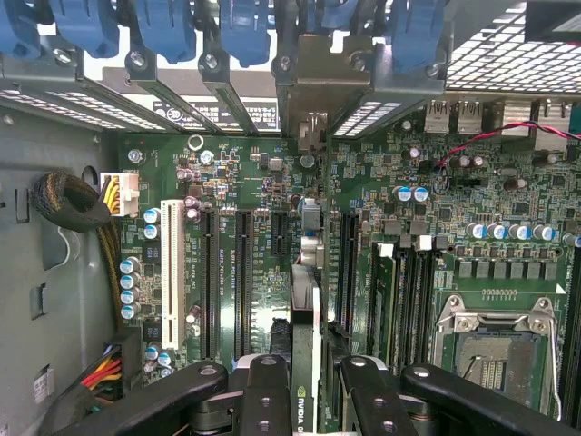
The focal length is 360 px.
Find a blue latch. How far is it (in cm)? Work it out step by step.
Location: (246, 27)
Edge pixels: (221, 34), (268, 32)
Apparent size = sqrt((268 - 221)**2 + (34 - 32)**2) = 47 px
Actual size ~ 1.1 cm
Distance = focal length * actual size / apparent size = 360 * 1.1 / 47 = 8.4 cm
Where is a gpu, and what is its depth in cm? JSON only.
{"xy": [303, 319], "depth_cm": 13.6}
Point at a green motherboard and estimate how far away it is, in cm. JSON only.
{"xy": [253, 182], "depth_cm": 21.0}
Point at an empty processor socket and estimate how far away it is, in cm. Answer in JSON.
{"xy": [495, 350], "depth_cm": 22.0}
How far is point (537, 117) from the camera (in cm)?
17.9
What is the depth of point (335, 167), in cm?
21.0
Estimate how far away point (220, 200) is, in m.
0.210
